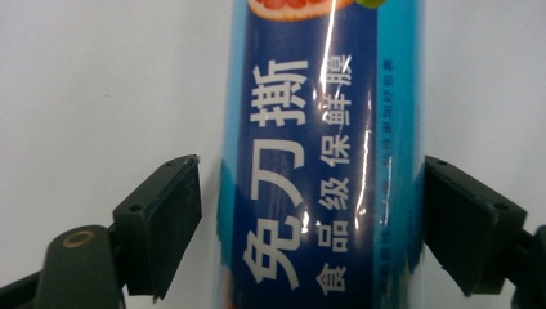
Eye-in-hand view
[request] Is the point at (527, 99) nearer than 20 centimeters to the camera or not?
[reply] Yes.
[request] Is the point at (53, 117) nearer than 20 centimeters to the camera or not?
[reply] Yes.
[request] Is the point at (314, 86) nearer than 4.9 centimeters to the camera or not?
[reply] No.
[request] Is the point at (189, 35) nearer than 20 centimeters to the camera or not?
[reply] Yes.
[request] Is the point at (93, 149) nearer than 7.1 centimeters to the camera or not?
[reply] No.
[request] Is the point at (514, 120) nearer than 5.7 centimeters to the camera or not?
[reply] No.
